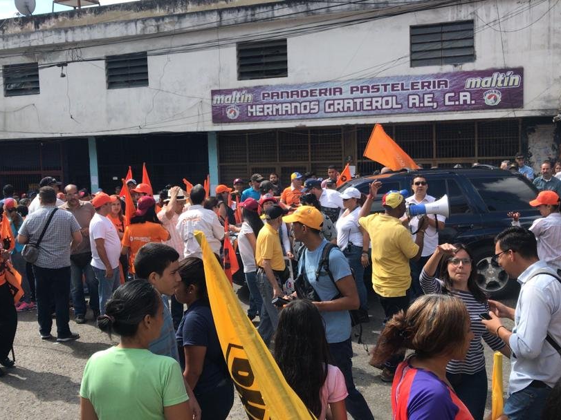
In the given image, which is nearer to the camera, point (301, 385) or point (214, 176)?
point (301, 385)

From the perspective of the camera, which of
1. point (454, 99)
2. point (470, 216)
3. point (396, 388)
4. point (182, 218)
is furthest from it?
point (454, 99)

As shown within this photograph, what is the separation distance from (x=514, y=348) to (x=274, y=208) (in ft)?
10.3

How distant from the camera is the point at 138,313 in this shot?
264 centimetres

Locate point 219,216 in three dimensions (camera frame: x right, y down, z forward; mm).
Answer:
(-866, 94, 8608)

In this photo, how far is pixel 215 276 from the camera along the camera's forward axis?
8.64ft

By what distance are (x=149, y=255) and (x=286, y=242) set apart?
11.0ft

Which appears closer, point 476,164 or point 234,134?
point 476,164

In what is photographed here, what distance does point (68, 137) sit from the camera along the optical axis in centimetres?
1921

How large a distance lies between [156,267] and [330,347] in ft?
4.32

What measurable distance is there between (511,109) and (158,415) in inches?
551

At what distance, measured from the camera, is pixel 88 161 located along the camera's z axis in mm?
20797

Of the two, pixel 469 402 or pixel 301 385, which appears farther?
pixel 469 402

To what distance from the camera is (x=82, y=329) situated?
7.57 m

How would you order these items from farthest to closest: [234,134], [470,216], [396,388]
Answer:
[234,134], [470,216], [396,388]

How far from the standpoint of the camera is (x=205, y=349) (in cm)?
330

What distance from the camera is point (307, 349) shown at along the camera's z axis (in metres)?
2.81

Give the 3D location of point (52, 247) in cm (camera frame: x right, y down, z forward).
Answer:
(-253, 42, 663)

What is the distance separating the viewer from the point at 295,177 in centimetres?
1093

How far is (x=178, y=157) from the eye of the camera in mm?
19251

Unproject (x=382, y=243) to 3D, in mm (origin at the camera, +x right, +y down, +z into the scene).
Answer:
(960, 318, 5806)

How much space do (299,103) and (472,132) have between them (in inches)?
179

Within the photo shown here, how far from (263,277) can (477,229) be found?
11.5ft
